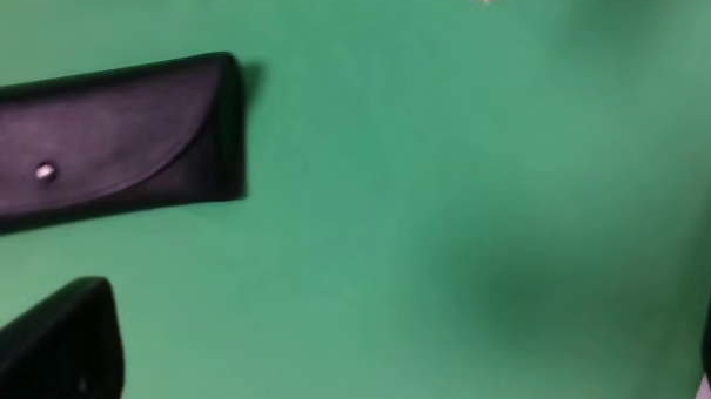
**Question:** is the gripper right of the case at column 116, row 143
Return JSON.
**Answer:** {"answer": true}

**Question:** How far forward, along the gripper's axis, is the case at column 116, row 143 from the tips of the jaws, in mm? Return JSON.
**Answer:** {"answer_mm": 132}

